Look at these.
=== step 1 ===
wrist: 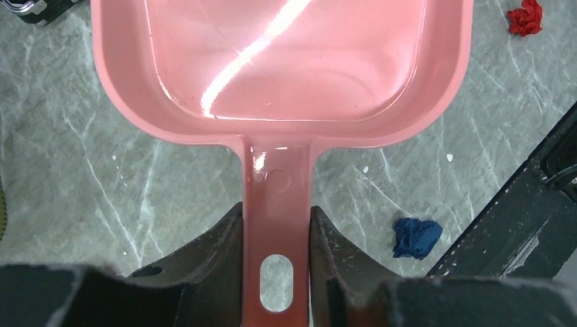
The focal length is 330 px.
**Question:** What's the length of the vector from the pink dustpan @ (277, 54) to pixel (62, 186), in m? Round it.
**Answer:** Looks like 0.29 meters.

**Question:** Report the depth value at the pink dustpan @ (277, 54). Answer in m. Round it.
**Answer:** Roughly 0.14 meters from the viewpoint.

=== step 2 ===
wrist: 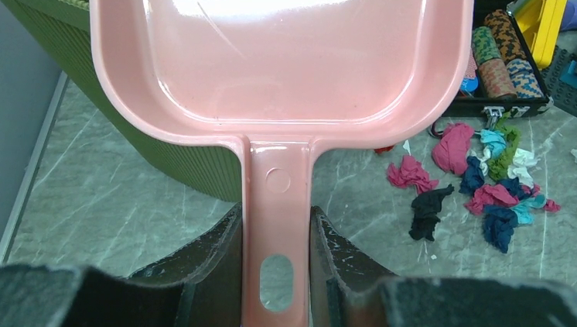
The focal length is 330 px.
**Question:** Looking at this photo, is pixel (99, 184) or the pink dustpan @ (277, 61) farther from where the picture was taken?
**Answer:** Pixel (99, 184) sits farther back.

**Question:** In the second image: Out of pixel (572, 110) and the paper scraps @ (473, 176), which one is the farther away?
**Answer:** That's pixel (572, 110).

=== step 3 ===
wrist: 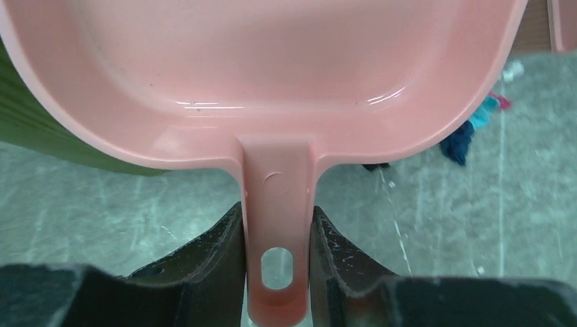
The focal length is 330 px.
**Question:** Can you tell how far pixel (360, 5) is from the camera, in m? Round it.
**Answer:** 0.12 meters or so.

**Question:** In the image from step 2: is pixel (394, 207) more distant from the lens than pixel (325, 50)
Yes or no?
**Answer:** Yes.

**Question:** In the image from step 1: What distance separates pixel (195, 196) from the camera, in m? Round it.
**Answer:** Looks like 0.34 meters.

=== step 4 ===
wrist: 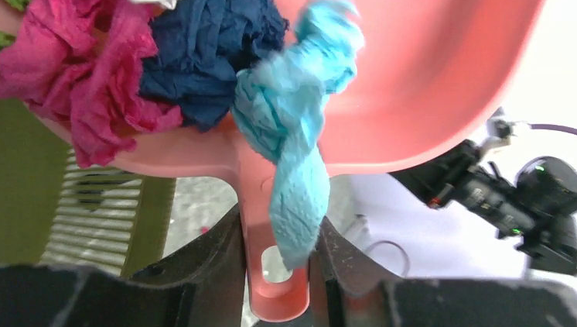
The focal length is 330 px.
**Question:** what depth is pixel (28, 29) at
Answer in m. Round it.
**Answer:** Its depth is about 0.10 meters.

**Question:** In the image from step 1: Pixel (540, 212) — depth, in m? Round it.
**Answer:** 0.40 meters or so.

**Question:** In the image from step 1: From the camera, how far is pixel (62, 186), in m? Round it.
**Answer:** 0.33 meters from the camera.

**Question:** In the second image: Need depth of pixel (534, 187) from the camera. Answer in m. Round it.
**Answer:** Depth: 0.45 meters.

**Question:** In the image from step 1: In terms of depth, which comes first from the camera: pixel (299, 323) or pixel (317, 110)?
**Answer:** Going with pixel (299, 323).

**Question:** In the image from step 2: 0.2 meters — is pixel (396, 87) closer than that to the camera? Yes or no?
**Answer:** Yes.

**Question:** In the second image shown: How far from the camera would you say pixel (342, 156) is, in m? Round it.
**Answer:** Close to 0.48 meters.

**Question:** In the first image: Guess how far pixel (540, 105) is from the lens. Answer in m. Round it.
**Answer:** About 0.42 meters from the camera.

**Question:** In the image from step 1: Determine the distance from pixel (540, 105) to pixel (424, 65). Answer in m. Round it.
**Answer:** About 0.39 meters.

